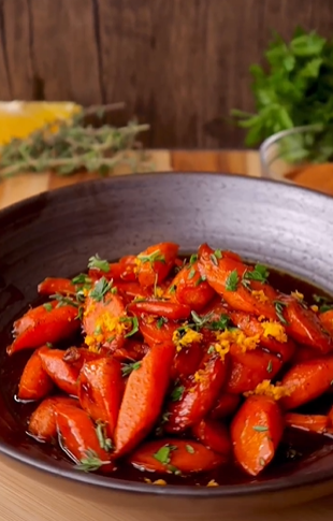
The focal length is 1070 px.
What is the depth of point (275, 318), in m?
0.56
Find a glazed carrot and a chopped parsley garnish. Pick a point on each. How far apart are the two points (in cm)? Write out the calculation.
Glazed carrot: pixel (143, 398), depth ≈ 51.6 cm
Chopped parsley garnish: pixel (90, 462), depth ≈ 50.8 cm
Gap across the image ≈ 3.9 cm
Depth gap = 51.6 - 50.8 = 0.8 cm
Straight-line distance = √(gap across the image² + depth gap²) = √(3.9² + 0.8²) = 4.0 cm
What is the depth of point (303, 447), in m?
0.53
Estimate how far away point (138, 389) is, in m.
0.52
